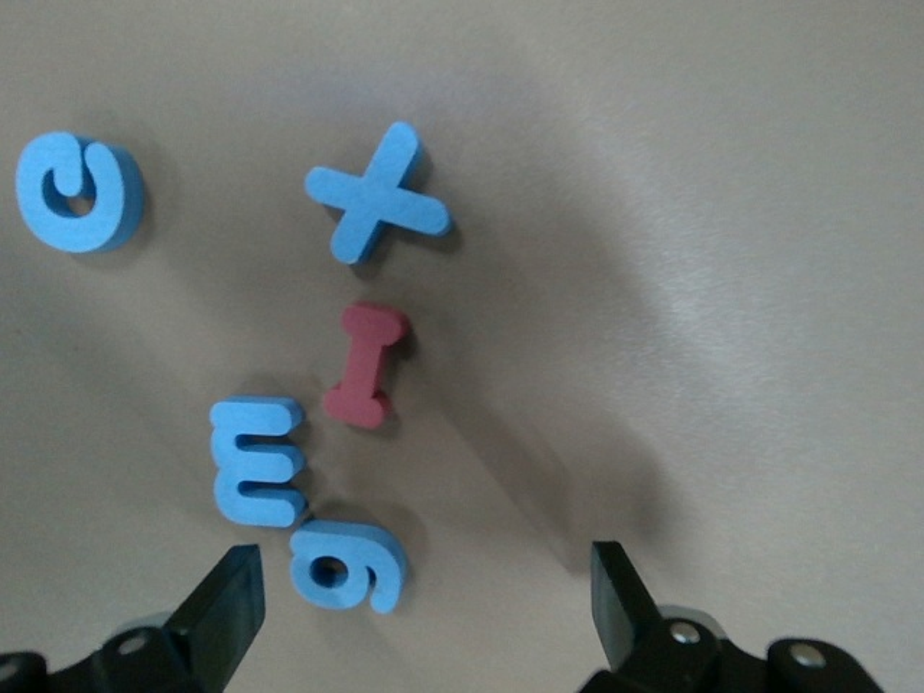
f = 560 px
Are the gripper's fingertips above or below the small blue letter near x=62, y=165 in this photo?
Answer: below
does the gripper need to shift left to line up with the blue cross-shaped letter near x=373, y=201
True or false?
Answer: true
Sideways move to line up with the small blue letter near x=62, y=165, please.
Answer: left by 9.7 centimetres
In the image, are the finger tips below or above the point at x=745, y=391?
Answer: below
